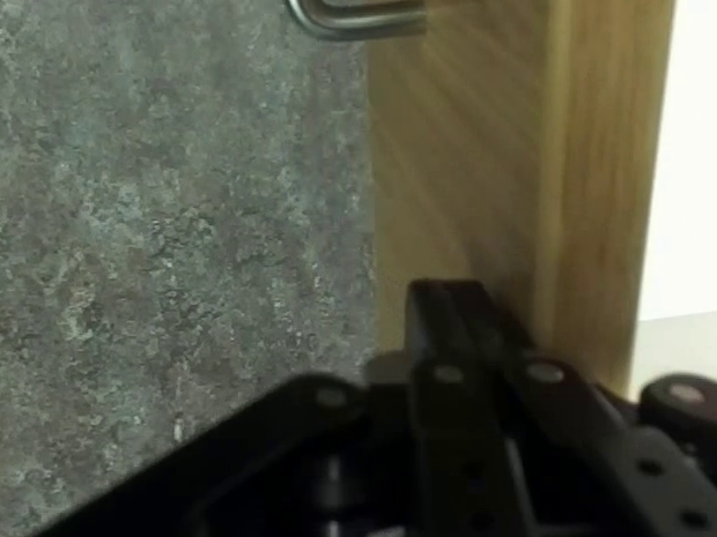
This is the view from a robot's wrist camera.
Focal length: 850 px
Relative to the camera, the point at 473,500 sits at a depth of 3.7in.
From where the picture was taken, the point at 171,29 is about 37.9in away.
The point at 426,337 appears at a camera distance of 5.8in.
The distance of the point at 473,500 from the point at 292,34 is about 37.8in.
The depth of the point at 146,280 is 44.6in.
